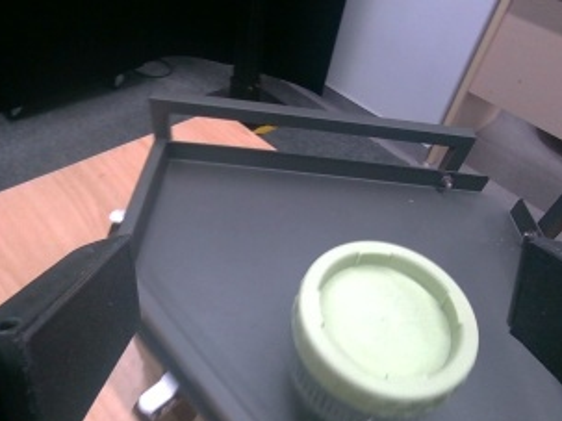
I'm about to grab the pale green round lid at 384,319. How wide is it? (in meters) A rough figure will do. 0.07 meters
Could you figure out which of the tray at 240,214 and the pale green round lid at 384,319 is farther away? the tray
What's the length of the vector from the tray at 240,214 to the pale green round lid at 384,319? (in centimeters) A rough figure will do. 15 centimeters
